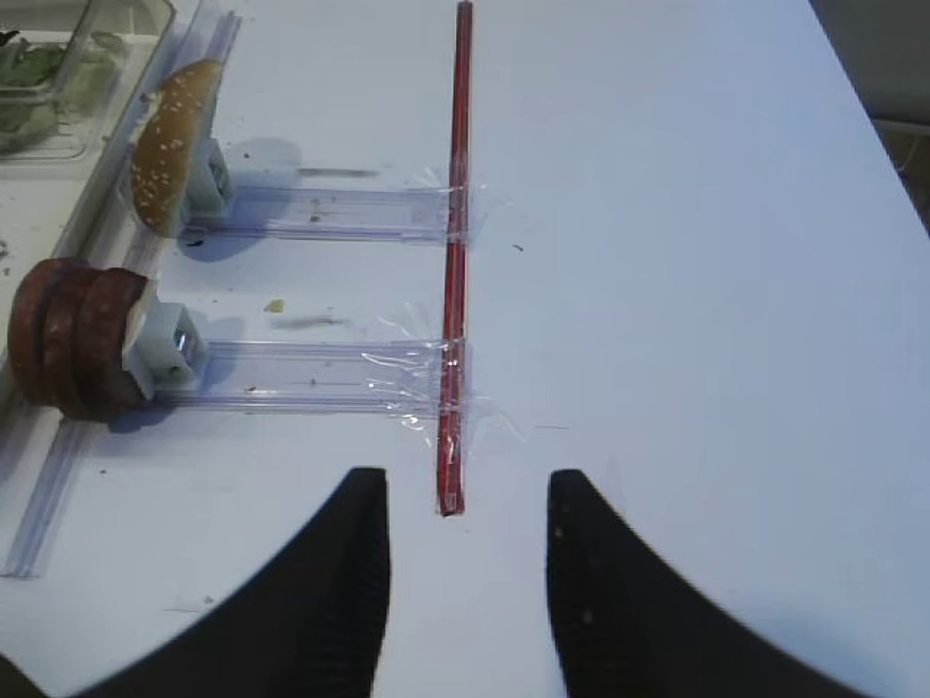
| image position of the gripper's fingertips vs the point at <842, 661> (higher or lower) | higher |
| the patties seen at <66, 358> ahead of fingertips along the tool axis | 6 inches |
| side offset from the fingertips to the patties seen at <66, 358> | 6 inches to the left |
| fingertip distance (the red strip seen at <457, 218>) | 12 inches |
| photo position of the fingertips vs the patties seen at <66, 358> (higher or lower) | lower |
